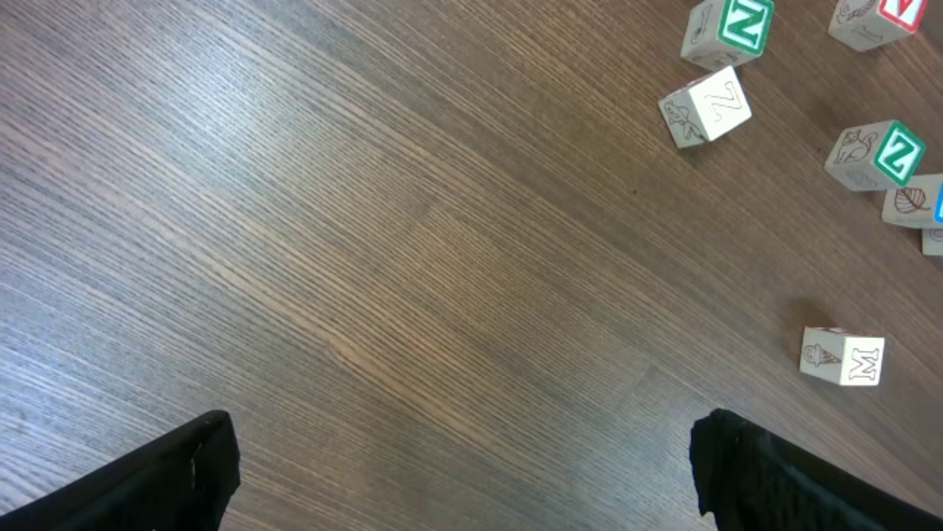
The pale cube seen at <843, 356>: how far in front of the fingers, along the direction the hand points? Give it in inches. 6.3 in
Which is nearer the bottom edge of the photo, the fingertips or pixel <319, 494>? pixel <319, 494>
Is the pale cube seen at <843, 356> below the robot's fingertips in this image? no
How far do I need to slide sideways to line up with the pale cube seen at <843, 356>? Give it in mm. 223 mm to the right
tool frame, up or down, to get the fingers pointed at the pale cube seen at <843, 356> down
